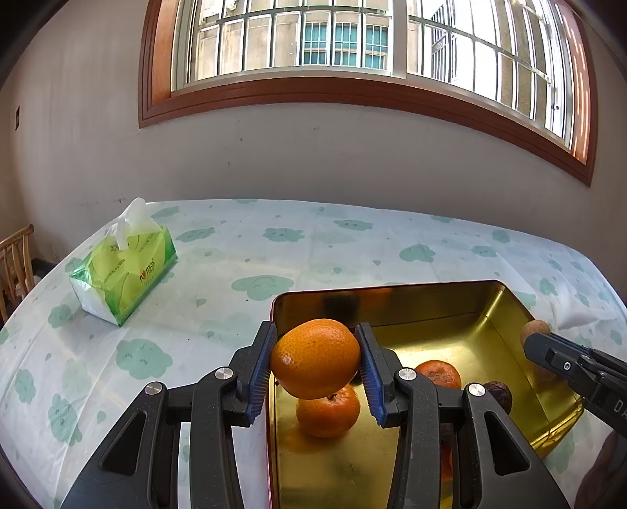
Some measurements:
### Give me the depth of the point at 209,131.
53.1 centimetres

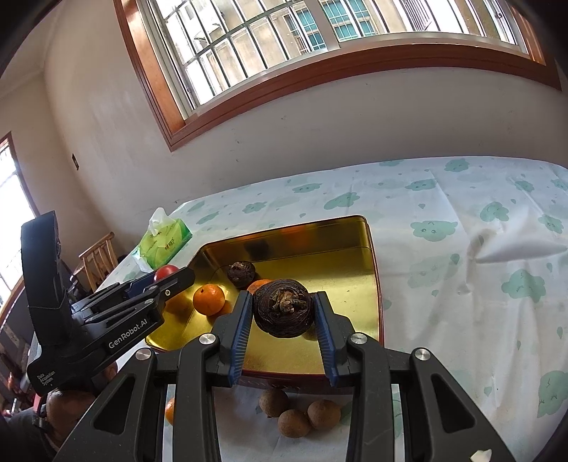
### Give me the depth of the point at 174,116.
76.5 centimetres

